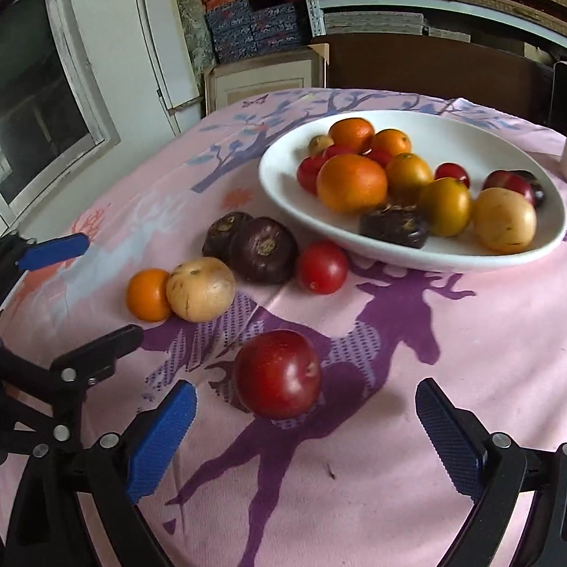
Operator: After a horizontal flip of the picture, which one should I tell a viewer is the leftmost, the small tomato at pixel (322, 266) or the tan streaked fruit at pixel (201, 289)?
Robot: the small tomato
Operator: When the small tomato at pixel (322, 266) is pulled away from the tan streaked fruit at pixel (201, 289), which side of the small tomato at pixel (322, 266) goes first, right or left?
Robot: right
